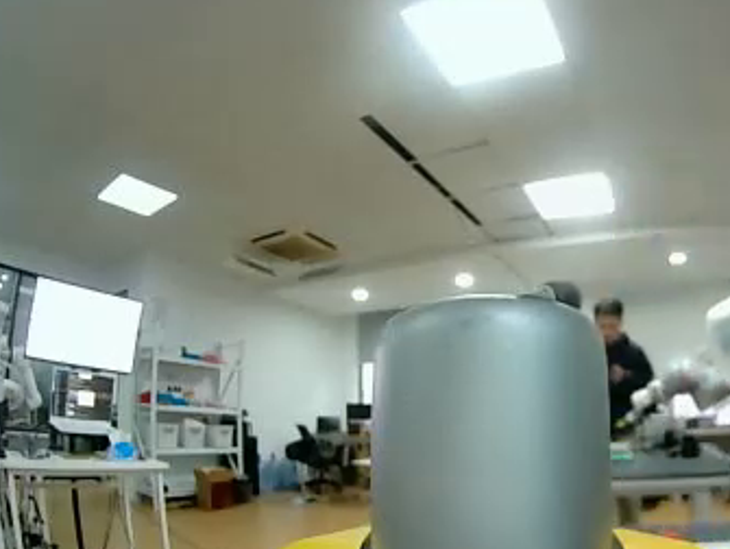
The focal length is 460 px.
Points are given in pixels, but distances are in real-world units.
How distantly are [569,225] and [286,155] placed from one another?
242.9 centimetres

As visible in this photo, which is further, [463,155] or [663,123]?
[463,155]

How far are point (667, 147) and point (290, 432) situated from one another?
492.5cm

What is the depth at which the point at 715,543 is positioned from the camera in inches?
17.54

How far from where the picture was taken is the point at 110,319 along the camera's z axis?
2.01 metres

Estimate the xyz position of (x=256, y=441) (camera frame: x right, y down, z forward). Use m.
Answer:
(-1.309, 1.792, 4.896)

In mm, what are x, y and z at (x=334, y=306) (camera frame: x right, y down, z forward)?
(-403, 402, 6046)

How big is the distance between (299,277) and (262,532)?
2.90 m

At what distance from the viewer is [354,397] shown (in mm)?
6175

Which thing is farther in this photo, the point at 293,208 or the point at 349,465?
the point at 349,465

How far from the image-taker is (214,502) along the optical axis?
155.58 inches

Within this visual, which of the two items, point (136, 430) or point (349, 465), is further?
point (349, 465)

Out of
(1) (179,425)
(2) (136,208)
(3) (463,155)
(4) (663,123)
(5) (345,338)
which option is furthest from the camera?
(5) (345,338)

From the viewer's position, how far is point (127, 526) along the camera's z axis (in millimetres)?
1853

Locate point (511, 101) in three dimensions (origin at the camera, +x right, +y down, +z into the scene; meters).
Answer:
(0.754, -0.991, 2.374)

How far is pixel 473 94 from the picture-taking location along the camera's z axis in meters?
2.38

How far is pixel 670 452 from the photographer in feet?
5.57

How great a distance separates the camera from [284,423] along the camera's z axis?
17.528ft

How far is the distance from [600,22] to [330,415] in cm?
529.7

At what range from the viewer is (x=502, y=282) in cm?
490.8

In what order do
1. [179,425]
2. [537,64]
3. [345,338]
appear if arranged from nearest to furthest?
[537,64] < [179,425] < [345,338]

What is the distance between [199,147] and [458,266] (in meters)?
2.85

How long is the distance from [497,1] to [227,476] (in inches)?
175.97
